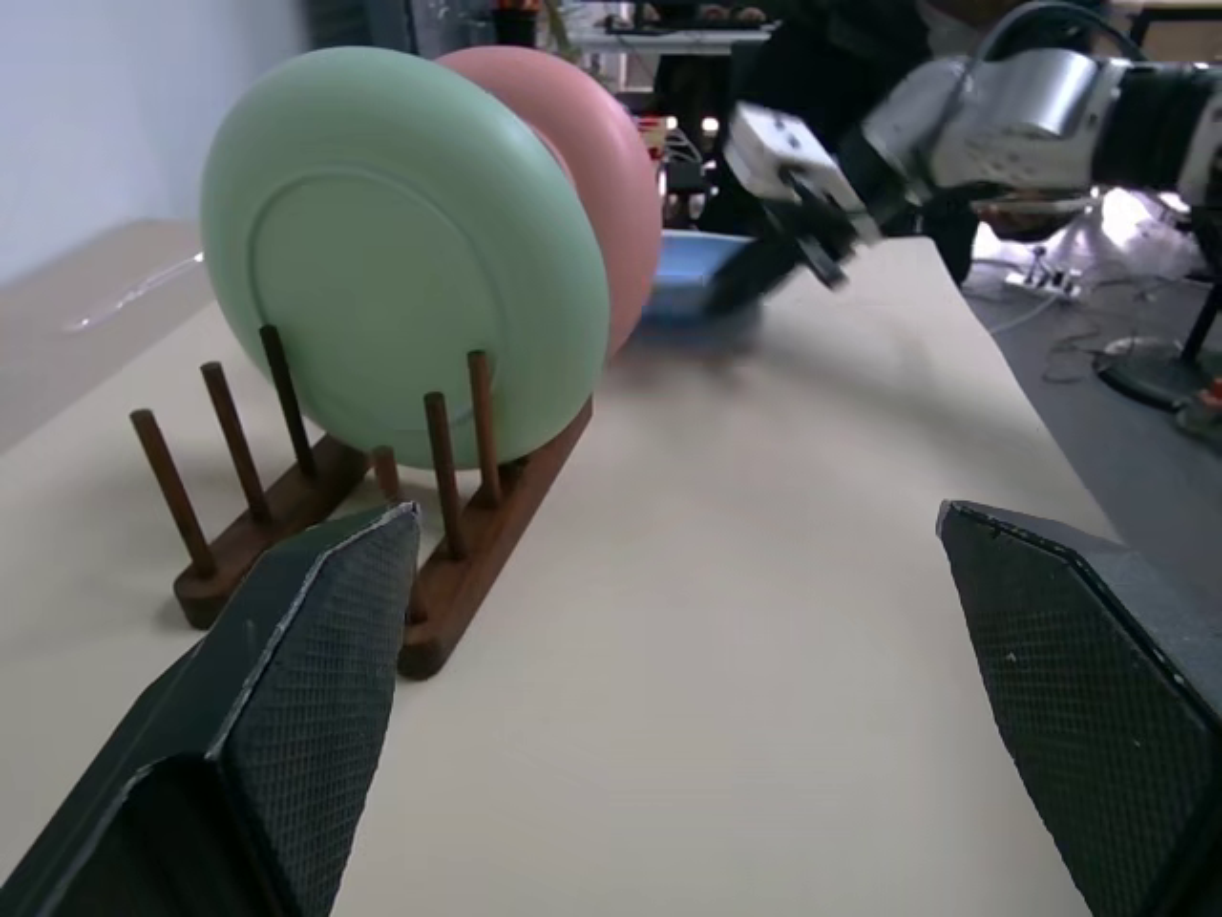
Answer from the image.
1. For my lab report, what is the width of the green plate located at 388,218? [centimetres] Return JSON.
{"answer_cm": 18.0}
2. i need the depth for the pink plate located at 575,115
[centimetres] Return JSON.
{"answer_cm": 35.8}
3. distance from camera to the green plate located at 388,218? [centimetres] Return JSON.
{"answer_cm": 28.8}
